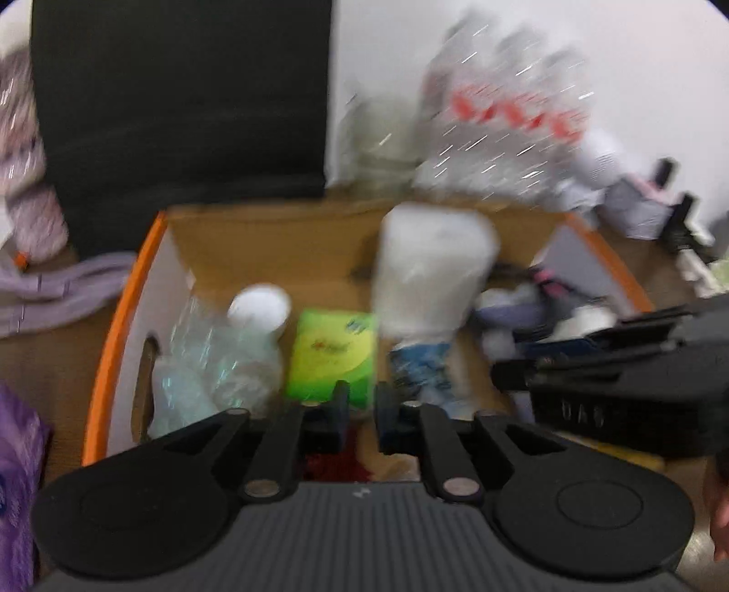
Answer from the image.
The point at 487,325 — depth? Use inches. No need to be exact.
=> 9 in.
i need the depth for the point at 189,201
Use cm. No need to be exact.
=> 24 cm.
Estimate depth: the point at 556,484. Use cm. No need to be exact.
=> 5 cm.
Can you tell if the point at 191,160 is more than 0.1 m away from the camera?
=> Yes.
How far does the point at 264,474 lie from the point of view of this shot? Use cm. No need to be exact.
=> 6 cm.
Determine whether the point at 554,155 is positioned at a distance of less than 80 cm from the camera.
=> Yes.
